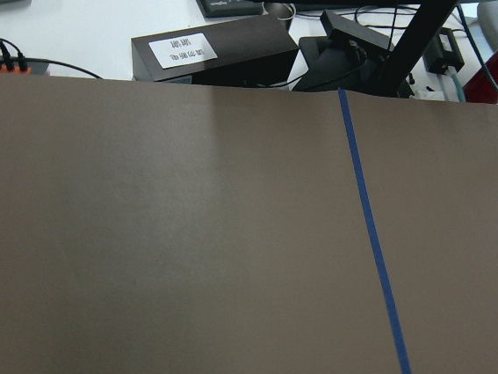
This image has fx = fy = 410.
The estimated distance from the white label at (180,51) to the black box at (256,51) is 0.107 metres.
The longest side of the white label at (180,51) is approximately 0.077 metres.
